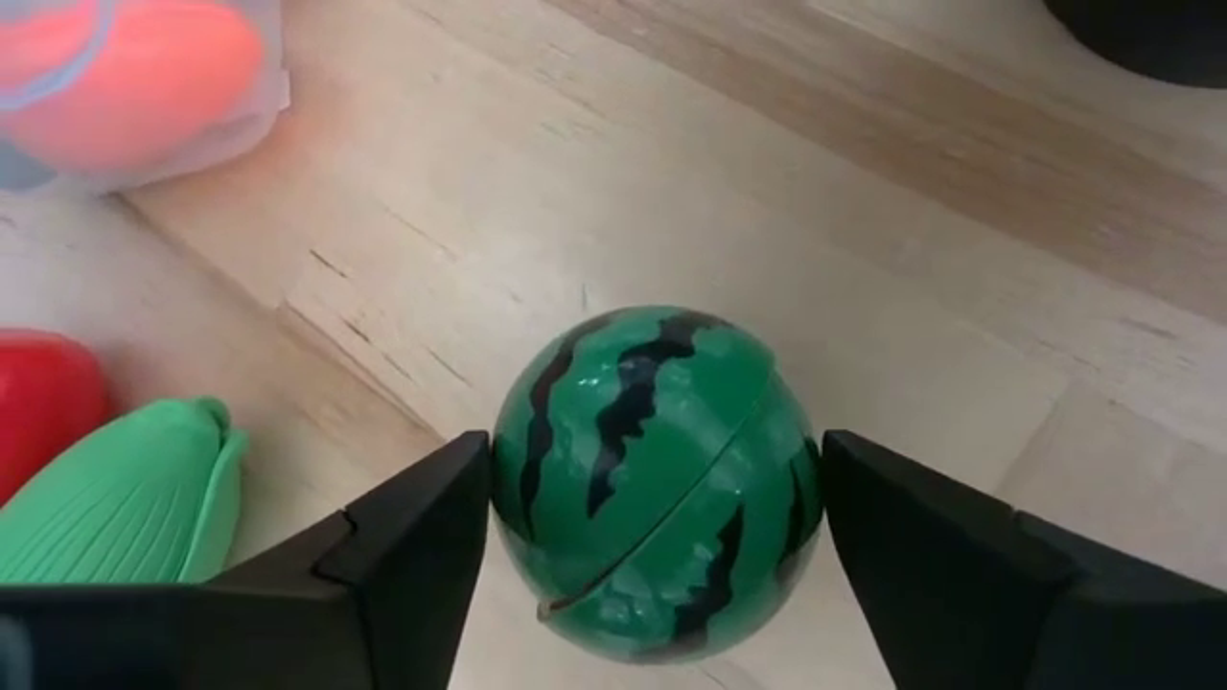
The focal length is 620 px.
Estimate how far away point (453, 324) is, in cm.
16.5
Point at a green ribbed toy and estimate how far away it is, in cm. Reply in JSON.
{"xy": [115, 508], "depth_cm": 14.2}
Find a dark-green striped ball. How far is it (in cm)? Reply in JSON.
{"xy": [652, 478], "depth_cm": 8.6}
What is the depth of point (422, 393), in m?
0.165
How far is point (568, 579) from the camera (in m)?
0.090
